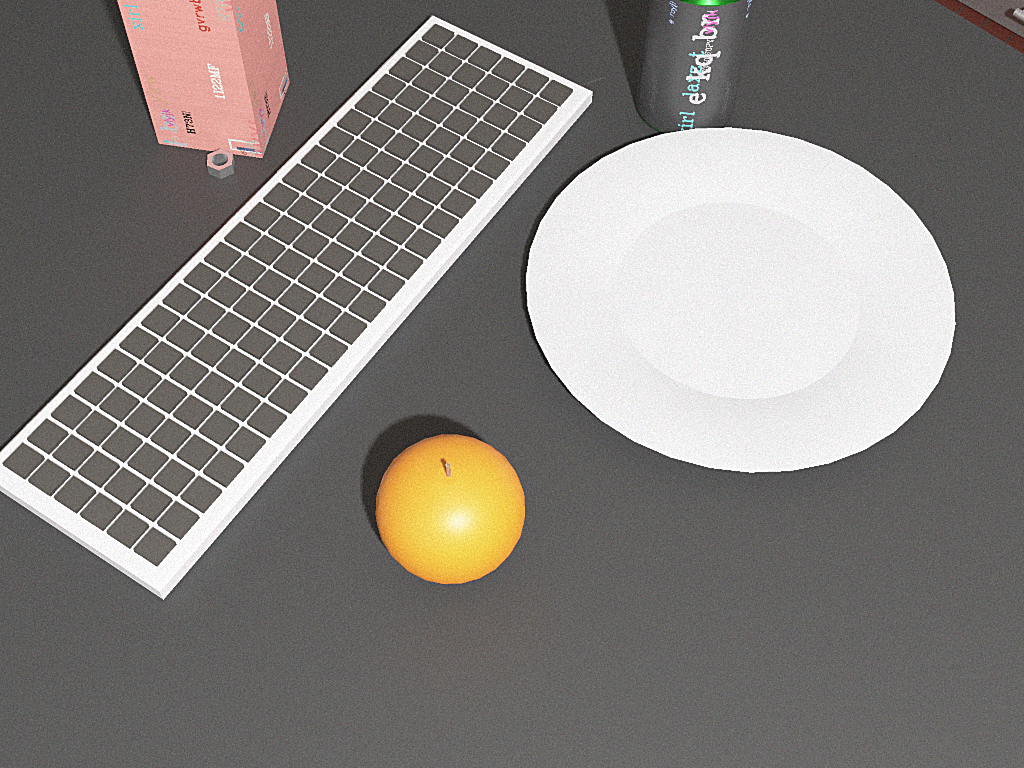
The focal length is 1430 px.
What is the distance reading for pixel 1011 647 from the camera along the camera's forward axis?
2.467 feet

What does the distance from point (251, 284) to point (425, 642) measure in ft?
0.817

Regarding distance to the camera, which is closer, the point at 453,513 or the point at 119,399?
the point at 453,513

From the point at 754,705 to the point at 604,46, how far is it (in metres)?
0.478

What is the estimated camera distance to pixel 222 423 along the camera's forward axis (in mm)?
803

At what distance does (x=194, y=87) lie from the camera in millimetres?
886

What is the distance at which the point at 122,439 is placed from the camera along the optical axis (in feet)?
2.613

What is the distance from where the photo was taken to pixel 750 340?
0.852 meters

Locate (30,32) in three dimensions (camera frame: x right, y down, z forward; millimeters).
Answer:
(-334, -244, 993)

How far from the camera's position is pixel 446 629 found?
75.5 centimetres

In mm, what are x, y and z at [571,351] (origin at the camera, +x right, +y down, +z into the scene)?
(35, -19, 836)

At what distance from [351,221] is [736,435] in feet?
0.893

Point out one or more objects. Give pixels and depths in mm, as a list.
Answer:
- keyboard (285, 305): 848 mm

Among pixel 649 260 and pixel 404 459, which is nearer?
pixel 404 459

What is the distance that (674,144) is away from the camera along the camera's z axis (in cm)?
92.4

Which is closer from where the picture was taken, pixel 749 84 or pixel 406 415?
pixel 406 415

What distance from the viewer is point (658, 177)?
35.91 inches

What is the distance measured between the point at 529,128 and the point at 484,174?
0.047m
